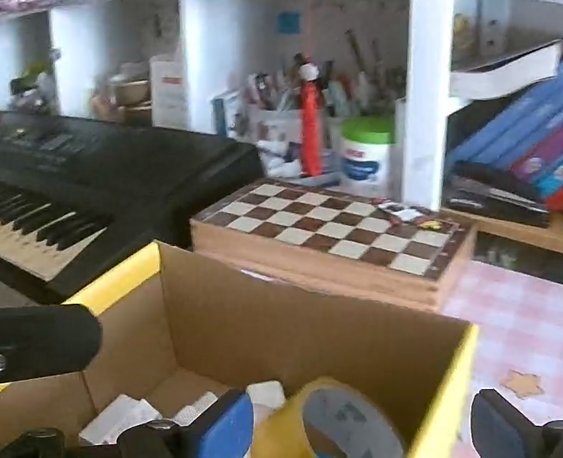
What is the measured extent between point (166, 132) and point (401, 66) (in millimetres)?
382

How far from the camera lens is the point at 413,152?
0.58m

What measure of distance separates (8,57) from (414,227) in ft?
3.99

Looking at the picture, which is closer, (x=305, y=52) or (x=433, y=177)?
(x=433, y=177)

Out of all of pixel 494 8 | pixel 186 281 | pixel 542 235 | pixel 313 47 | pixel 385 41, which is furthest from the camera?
pixel 313 47

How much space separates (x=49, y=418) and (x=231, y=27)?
715 millimetres

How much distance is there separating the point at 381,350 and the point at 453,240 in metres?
0.24

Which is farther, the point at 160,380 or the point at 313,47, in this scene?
the point at 313,47

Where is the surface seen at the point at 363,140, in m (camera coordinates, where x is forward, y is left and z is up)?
(0.693, -0.105, 0.117)

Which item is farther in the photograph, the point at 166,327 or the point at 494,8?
the point at 494,8

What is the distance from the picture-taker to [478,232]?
60.3 centimetres

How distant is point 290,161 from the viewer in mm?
811

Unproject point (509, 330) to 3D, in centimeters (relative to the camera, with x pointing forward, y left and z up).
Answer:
(45.4, -20.8, -9.2)

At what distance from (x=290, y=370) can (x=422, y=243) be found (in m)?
0.22

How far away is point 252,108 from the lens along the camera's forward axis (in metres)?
0.88

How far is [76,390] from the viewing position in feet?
1.09

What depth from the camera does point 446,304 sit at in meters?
0.50

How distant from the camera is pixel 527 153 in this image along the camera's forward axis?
58.1 centimetres

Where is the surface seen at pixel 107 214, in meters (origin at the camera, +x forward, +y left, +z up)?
(0.658, 0.222, 0.021)

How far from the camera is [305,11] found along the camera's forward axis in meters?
0.91

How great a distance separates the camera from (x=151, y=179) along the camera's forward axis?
710 mm

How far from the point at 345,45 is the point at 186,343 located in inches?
24.77

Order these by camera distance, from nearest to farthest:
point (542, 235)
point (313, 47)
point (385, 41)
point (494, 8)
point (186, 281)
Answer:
point (186, 281) < point (542, 235) < point (494, 8) < point (385, 41) < point (313, 47)
